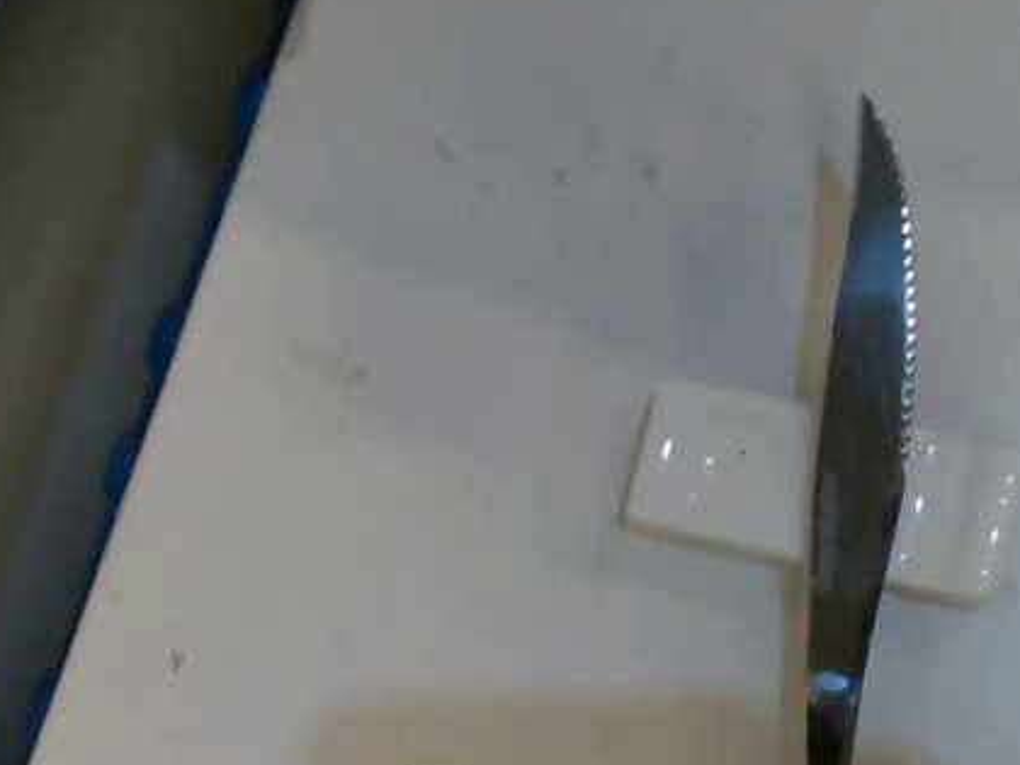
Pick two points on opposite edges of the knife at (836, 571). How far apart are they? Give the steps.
Physical span ≈ 1.4 cm
Endpoints: (810, 569), (885, 577)
Apparent span = sqrt((885 - 810)^2 + (577 - 569)^2) = 75 px
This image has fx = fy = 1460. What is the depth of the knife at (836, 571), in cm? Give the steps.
Distance = focal length * physical span / apparent span = 1460 * 1.4 / 75 = 27.3 cm
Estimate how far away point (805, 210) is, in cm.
31.1
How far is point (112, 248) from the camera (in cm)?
55.3
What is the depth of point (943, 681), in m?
0.296
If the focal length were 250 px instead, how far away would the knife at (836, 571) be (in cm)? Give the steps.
Distance = focal length * physical span / apparent span = 250 * 1.4 / 75 = 4.7 cm
